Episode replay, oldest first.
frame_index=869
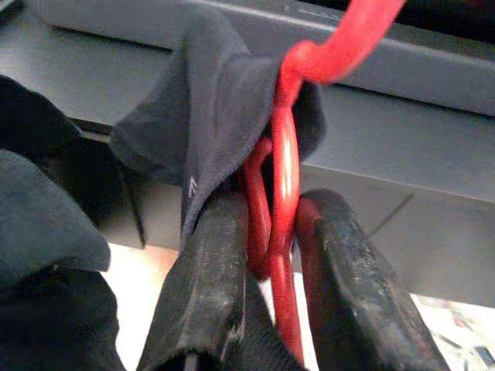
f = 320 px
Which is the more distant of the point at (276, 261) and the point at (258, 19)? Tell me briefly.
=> The point at (258, 19) lies farther out.
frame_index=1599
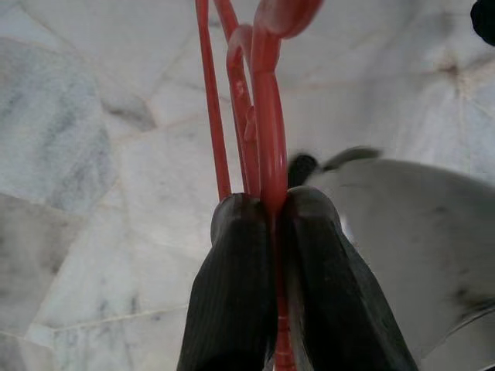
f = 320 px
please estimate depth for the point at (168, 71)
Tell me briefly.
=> Its depth is about 63.6 cm.
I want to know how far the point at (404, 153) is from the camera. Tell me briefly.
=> The point at (404, 153) sits about 65.5 cm away.
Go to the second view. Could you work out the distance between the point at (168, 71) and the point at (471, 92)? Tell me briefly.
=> approx 60.2 cm
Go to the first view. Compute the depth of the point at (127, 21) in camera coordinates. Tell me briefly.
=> It's 41.2 cm away.
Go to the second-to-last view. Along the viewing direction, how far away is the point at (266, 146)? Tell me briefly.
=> Estimated at 9.3 cm.
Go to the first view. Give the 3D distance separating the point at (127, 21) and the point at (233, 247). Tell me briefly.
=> It's about 44.5 cm.
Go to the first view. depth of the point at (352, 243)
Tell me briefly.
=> 6.4 cm, roughly.
